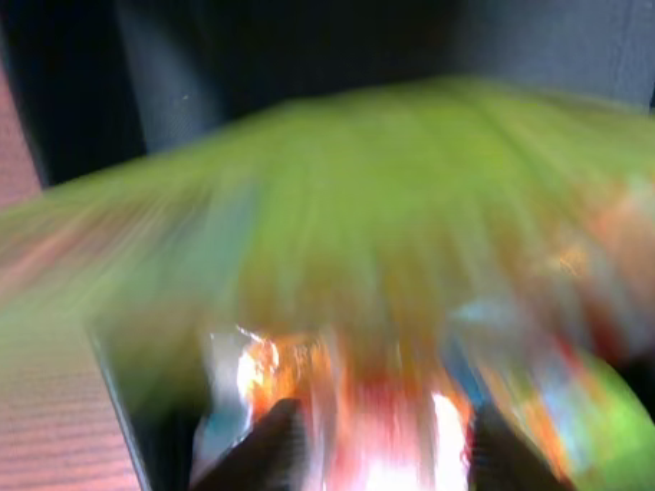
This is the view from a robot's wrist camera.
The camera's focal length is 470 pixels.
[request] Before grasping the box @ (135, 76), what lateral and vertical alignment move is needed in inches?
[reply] 2.9 in to the left, then 2.4 in up
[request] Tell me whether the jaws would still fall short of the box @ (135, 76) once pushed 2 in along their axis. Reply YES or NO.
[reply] YES
